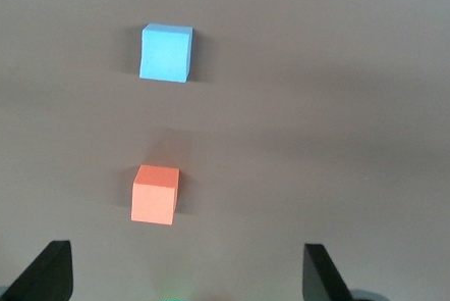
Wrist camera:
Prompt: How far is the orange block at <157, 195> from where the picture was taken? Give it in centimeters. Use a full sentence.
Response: From where the picture was taken, the orange block at <157, 195> is about 57 centimeters away.

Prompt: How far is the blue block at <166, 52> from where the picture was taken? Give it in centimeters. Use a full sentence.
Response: From where the picture was taken, the blue block at <166, 52> is about 49 centimeters away.

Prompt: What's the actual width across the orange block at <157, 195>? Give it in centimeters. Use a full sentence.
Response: The estimated width of the orange block at <157, 195> is 7 centimeters.

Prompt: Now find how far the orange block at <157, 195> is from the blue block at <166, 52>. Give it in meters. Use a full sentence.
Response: From the blue block at <166, 52> to the orange block at <157, 195> it is 0.21 meters.

